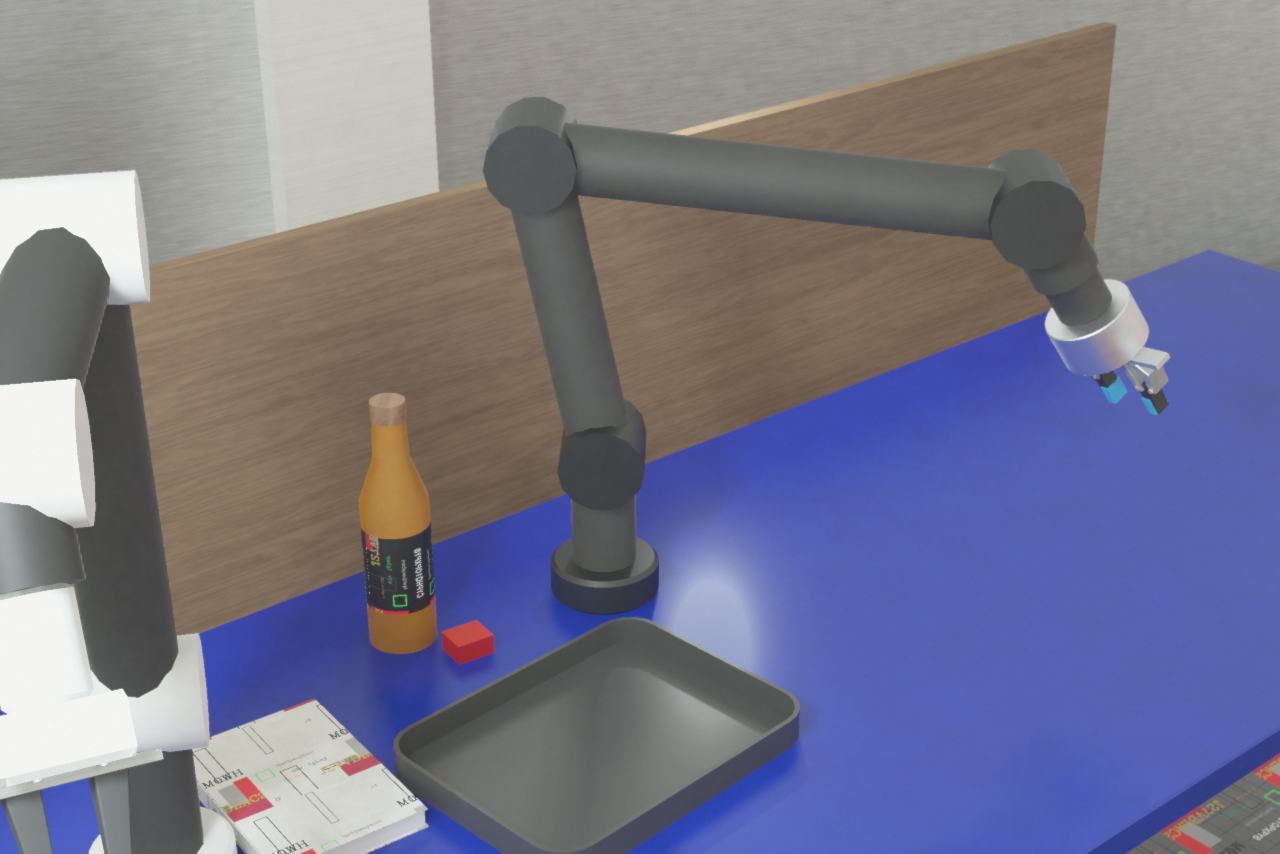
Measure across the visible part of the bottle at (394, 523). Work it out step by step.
Actual span: about 5.9 cm
Endpoints: (360, 525), (430, 521)
Apparent span = sqrt((430 - 360)^2 + (525 - 521)^2) = 70 px
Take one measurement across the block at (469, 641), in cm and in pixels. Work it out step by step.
Actual span: about 4.3 cm
Endpoints: (444, 650), (492, 634)
Apparent span = sqrt((492 - 444)^2 + (650 - 634)^2) = 51 px
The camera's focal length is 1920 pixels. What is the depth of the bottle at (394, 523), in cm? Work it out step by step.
Distance from the camera = focal length * actual span / apparent span = 1920 * 5.9 / 70 = 161.8 cm
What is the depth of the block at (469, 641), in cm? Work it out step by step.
Distance from the camera = focal length * actual span / apparent span = 1920 * 4.3 / 51 = 161.9 cm
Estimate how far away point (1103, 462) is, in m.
2.00
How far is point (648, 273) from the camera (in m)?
2.19
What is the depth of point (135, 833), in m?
1.35
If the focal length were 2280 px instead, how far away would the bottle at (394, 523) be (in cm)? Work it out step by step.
Distance from the camera = focal length * actual span / apparent span = 2280 * 5.9 / 70 = 192.2 cm
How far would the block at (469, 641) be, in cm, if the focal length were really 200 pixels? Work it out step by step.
Distance from the camera = focal length * actual span / apparent span = 200 * 4.3 / 51 = 16.9 cm
